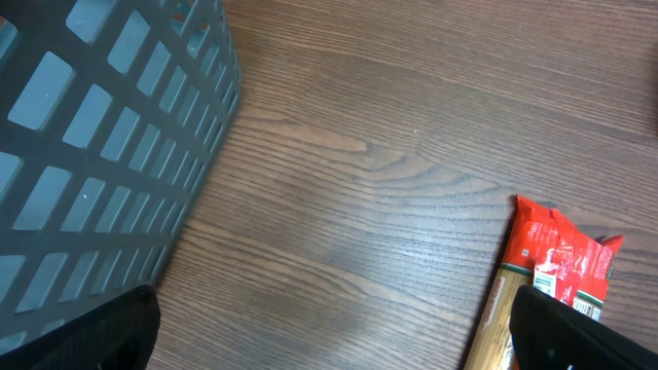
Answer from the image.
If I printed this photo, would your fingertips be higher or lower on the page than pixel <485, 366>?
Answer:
Higher.
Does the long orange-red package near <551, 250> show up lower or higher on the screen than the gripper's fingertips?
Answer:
Higher.
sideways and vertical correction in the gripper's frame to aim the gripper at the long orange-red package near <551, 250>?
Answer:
18.2 cm right, 9.4 cm down.
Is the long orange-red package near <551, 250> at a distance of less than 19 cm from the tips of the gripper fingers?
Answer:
No.
